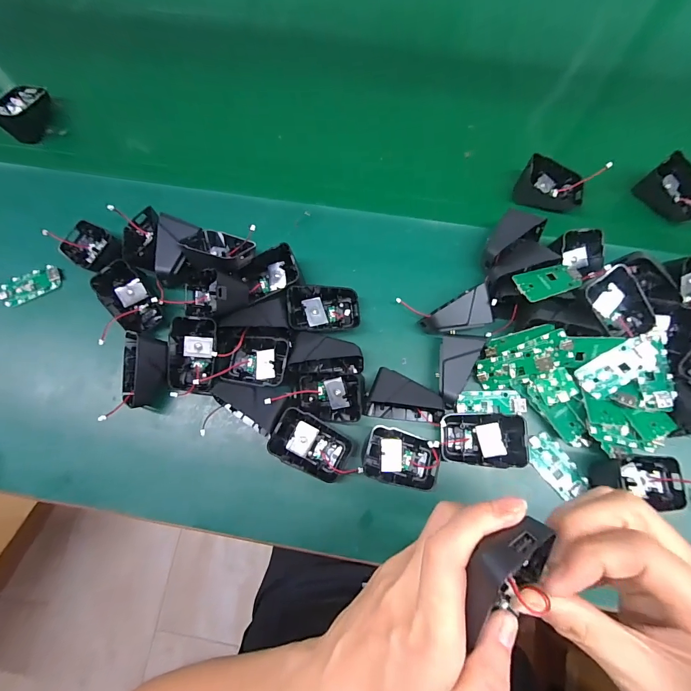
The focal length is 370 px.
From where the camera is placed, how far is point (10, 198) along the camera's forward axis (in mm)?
415

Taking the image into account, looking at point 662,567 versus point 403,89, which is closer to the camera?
point 662,567

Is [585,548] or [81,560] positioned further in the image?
[81,560]

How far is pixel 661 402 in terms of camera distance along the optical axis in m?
0.321

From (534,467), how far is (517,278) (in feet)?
0.574

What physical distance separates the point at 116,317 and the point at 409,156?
1.671 feet

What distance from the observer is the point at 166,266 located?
1.184ft

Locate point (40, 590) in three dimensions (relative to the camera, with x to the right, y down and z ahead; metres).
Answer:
(-0.851, 0.683, 1.024)

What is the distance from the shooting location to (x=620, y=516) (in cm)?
16.7

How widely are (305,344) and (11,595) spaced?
1.314 m

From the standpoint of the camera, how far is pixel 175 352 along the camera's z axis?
35.5cm

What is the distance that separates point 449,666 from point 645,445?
0.285m

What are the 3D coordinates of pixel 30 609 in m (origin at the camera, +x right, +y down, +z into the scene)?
(-0.852, 0.714, 0.994)

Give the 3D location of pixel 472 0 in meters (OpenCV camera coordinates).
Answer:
(0.239, -0.650, 0.694)

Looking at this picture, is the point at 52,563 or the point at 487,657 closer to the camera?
the point at 487,657

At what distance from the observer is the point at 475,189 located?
2.021 feet

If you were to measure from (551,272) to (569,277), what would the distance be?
0.052 feet

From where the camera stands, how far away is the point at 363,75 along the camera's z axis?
581mm

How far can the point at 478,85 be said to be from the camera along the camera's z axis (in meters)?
0.584

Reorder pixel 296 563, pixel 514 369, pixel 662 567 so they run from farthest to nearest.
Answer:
pixel 296 563, pixel 514 369, pixel 662 567

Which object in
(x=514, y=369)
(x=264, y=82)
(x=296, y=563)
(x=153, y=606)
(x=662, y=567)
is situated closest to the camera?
(x=662, y=567)

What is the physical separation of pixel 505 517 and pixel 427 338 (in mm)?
232

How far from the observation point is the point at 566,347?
33.5 cm
